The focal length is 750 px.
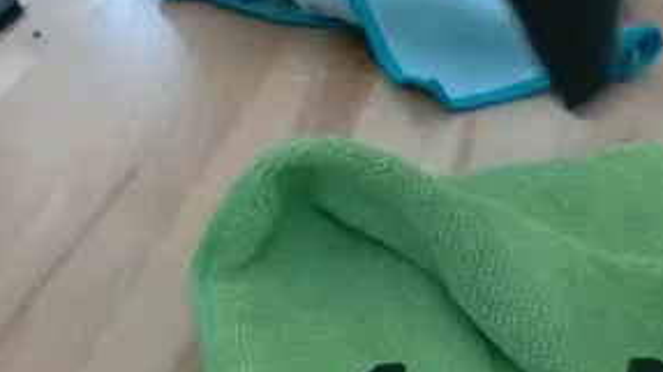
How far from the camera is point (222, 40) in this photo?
1.198 ft

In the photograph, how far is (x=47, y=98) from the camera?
32.2 centimetres

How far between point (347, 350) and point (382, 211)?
43mm

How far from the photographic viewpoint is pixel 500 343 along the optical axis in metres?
0.21

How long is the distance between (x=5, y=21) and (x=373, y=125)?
17.8 centimetres

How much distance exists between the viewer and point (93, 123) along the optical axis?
0.31 m

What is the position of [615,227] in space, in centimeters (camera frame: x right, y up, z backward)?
(10.0, -1.4, -25.3)

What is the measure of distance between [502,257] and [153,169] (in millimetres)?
137

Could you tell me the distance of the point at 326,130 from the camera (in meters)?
0.31

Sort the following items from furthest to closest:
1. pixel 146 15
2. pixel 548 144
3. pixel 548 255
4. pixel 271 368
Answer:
pixel 146 15 → pixel 548 144 → pixel 548 255 → pixel 271 368

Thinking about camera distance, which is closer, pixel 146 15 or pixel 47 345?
pixel 47 345

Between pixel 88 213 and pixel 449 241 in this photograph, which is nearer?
pixel 449 241

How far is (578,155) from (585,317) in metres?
0.10

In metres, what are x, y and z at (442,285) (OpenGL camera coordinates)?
(0.034, -0.030, -0.225)

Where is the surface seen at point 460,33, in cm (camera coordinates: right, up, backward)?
(5.9, 6.7, -33.6)

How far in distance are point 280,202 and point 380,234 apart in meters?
0.03

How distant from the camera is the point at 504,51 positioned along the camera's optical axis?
337 millimetres

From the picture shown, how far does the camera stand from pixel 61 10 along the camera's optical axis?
0.38 meters

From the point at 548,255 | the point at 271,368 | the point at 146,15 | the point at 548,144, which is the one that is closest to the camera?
the point at 271,368

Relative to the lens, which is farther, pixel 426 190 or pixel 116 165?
pixel 116 165

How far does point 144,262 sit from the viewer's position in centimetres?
24.7

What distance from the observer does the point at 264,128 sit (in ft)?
1.01

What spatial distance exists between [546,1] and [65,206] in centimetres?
19.4
